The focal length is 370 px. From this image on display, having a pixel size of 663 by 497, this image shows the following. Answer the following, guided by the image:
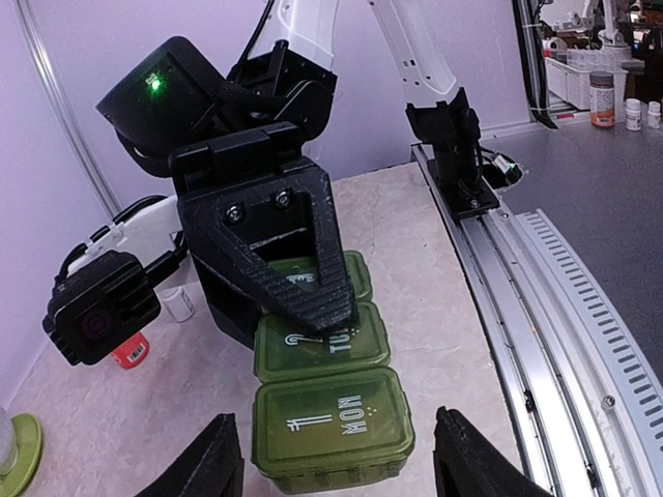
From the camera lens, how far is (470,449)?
0.07 m

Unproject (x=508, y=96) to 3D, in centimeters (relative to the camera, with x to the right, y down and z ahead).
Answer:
(36.2, -31.5, 65.3)

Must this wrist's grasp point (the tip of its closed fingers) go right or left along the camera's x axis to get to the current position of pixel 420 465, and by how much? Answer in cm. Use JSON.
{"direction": "right", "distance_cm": 6.2}

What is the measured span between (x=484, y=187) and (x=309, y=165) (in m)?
0.41

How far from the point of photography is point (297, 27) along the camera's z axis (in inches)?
9.47

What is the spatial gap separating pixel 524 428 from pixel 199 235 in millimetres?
252

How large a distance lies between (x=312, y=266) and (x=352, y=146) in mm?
639

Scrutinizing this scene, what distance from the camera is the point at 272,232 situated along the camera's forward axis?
0.491ft

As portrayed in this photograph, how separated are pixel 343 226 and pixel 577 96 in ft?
2.04

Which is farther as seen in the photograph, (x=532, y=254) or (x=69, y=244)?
(x=69, y=244)

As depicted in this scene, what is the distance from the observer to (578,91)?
24.79 inches

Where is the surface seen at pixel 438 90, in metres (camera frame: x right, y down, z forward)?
(0.131, -0.197, 0.413)

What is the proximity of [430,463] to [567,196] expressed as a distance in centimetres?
39.3

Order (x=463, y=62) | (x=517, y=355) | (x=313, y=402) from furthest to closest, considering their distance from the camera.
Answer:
(x=463, y=62), (x=517, y=355), (x=313, y=402)

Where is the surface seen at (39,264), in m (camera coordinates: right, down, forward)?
(-0.588, 0.031, 0.570)

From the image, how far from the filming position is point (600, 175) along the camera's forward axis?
0.44m

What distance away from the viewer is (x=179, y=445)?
11.64 inches

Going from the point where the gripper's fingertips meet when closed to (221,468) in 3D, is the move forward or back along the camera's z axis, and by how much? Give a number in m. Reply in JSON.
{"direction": "back", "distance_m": 0.019}

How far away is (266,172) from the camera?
15.8 centimetres

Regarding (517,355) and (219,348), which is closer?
(517,355)

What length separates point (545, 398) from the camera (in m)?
0.23

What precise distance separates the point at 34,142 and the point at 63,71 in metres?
0.19

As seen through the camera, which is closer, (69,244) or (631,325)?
(631,325)

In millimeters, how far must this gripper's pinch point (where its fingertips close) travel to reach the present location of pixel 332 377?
16

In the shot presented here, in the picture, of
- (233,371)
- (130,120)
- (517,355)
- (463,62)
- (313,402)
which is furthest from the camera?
(463,62)

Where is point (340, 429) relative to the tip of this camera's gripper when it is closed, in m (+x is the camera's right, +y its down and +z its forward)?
(0.001, -0.006, -0.010)

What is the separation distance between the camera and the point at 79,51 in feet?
1.99
